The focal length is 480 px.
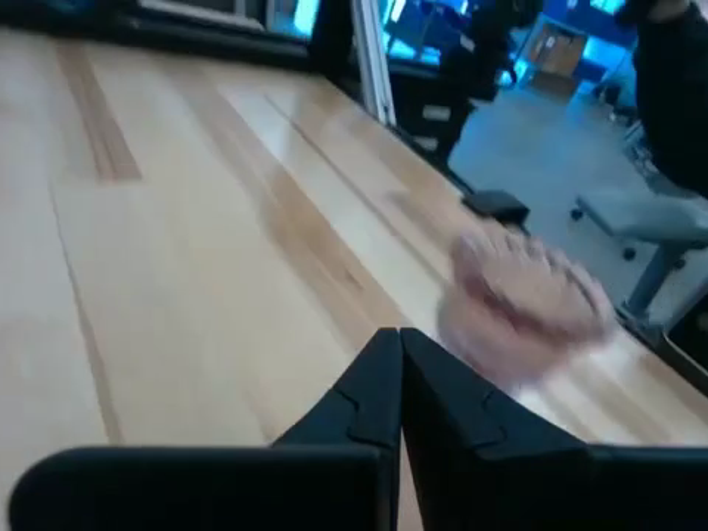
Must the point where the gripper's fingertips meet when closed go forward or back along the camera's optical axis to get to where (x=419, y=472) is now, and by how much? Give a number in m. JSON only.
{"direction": "back", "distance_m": 0.025}

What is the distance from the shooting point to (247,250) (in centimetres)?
23.1

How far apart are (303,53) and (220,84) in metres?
0.124

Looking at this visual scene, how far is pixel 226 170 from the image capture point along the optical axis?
0.940ft

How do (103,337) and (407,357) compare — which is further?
(103,337)

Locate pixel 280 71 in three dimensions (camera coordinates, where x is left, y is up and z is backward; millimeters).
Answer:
(73, 193, -478)

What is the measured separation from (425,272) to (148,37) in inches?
12.49

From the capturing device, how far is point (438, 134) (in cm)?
63.0

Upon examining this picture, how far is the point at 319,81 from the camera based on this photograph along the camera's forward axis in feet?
1.611

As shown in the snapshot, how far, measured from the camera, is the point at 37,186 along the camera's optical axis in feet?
0.723

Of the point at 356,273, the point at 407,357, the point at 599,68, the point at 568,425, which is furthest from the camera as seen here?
the point at 599,68

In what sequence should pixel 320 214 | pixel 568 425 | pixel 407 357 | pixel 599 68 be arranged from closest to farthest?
pixel 407 357 → pixel 568 425 → pixel 320 214 → pixel 599 68

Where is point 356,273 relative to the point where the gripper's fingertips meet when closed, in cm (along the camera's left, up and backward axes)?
(1.0, 1.6, -13.5)

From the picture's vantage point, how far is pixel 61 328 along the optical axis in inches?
6.44

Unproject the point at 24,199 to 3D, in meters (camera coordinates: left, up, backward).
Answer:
(0.145, 0.029, -0.210)

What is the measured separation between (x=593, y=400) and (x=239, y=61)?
0.411m

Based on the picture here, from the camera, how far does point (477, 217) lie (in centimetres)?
34.4

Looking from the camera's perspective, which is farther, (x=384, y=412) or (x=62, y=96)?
(x=62, y=96)

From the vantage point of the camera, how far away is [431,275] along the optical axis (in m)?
0.265

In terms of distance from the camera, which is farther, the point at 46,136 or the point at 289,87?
the point at 289,87

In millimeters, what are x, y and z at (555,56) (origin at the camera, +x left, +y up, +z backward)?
(-1356, 1404, -3194)

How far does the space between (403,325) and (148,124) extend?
208 mm

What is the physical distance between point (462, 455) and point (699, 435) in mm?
233

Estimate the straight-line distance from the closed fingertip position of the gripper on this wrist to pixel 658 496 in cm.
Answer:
7.5

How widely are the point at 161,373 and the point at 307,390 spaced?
0.168 ft

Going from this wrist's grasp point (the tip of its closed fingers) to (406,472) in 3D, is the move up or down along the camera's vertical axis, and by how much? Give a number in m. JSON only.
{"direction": "down", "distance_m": 0.049}

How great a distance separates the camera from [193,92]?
14.43 inches
